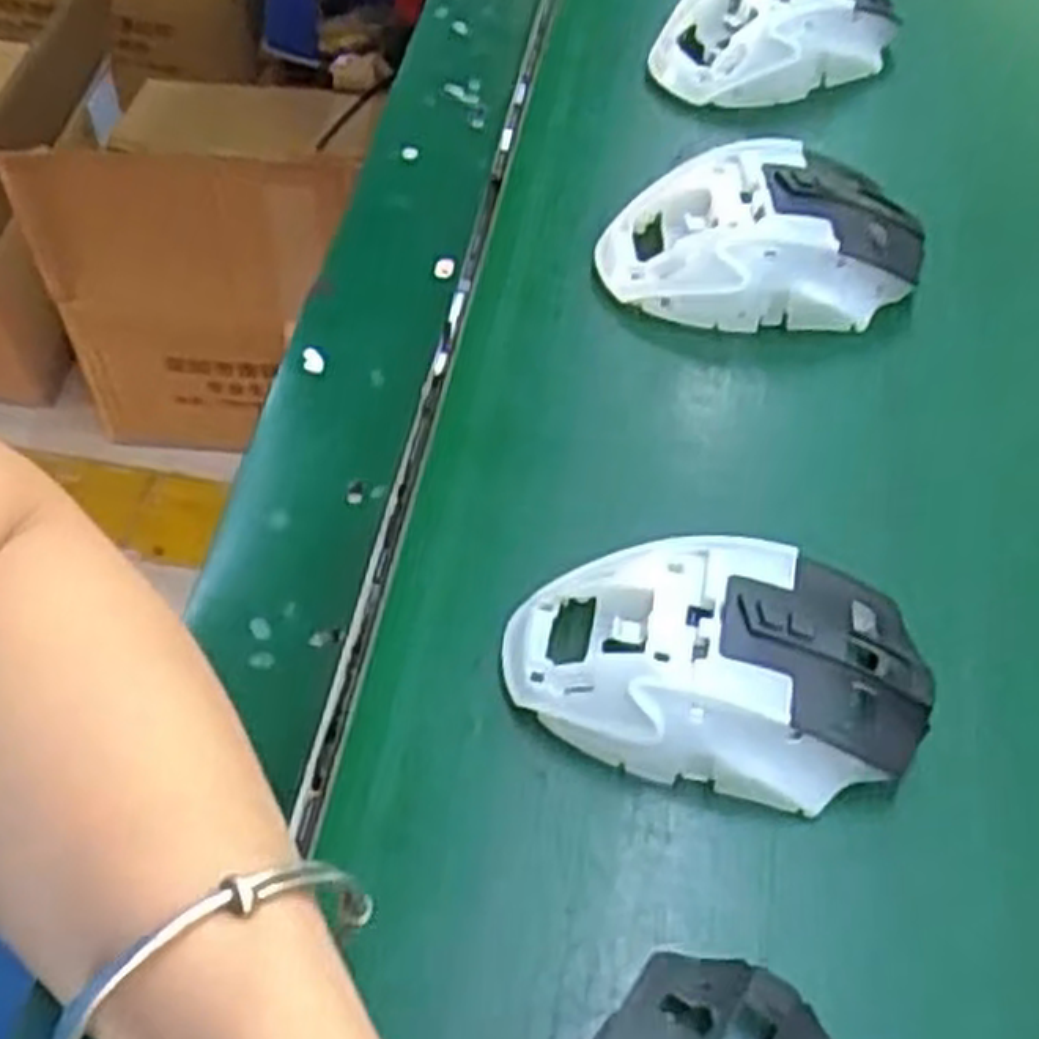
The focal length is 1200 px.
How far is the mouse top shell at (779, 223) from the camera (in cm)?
42.8
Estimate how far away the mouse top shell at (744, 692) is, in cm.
33.2
